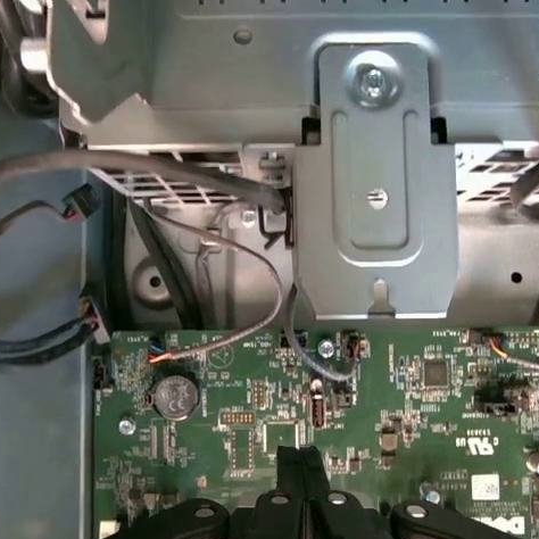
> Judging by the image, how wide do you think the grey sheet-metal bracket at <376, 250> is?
About 4.8cm
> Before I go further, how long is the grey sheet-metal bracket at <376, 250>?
About 8.2cm
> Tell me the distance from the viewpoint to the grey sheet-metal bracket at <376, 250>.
About 13.3cm
